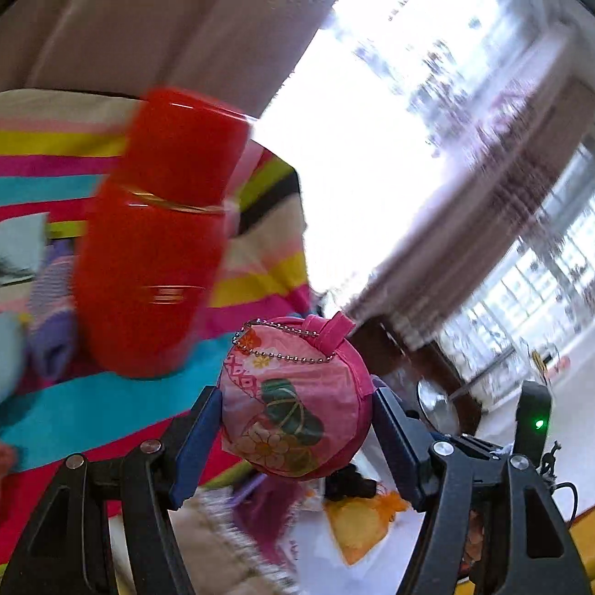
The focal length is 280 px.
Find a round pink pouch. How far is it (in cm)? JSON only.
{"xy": [292, 397], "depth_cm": 10.4}
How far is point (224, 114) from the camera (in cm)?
13.0
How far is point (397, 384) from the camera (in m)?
1.579
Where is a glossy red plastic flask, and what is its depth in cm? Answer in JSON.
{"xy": [155, 234], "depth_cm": 15.0}
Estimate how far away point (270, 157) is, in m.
0.418
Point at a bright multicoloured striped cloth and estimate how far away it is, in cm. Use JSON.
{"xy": [94, 411], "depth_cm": 18.7}
